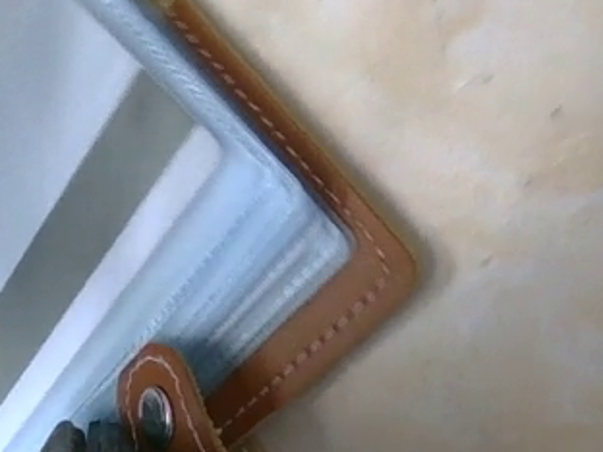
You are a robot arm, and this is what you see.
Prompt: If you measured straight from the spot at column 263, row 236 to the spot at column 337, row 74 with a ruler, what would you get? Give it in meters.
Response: Around 0.026 meters, point to point.

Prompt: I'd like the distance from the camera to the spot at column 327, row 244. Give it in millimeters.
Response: Roughly 123 millimeters.

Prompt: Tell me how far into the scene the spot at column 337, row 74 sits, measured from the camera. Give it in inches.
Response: It's about 5.0 inches away.

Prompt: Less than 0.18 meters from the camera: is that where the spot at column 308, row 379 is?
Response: yes

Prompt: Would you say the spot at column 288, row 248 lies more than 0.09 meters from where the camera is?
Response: yes

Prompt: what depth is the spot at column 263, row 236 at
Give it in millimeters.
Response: I'd estimate 123 millimeters.

